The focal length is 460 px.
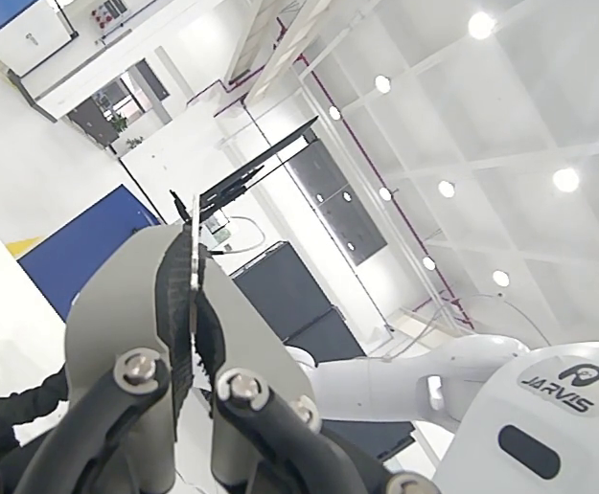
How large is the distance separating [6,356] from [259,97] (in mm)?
7222

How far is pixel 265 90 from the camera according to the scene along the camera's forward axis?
7403 millimetres

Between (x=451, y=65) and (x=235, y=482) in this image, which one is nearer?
(x=235, y=482)

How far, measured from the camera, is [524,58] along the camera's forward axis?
4212mm

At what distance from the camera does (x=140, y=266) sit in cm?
10.7

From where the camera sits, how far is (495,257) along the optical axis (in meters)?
6.177

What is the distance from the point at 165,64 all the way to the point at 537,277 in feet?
18.827

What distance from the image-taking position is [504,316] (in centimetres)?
669.2

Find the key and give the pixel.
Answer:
[195,250]

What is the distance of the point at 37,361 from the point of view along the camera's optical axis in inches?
23.28

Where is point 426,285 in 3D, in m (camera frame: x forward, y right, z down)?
(7.450, 1.865, 0.592)

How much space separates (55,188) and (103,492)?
15.026 feet

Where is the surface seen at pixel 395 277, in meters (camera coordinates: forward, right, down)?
(7.452, 1.425, 0.466)

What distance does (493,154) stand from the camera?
5223mm

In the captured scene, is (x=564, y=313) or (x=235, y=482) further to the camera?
(x=564, y=313)

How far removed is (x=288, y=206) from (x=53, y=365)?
6.390 m

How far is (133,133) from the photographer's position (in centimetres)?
672.4

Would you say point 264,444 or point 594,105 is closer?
point 264,444
